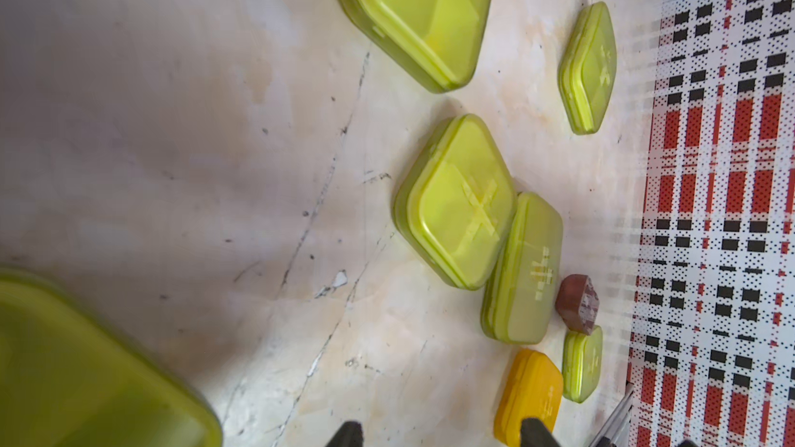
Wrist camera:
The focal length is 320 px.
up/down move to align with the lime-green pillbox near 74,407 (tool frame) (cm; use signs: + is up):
2.9
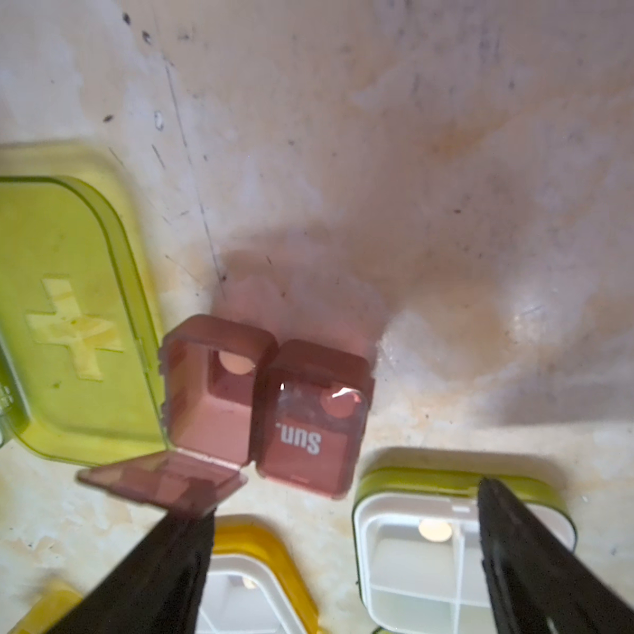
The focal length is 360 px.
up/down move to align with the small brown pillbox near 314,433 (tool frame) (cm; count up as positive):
1.8
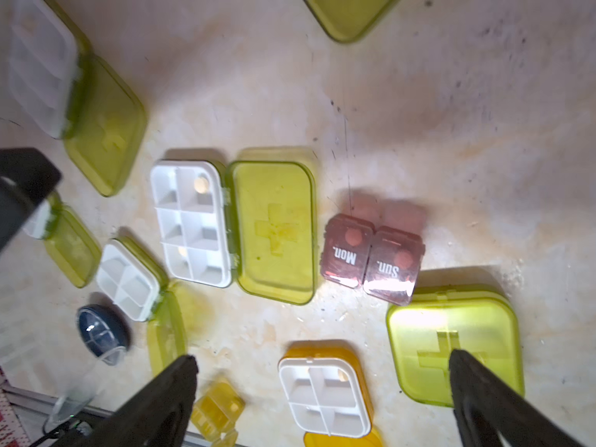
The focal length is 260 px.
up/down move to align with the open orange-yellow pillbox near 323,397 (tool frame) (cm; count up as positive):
-11.4
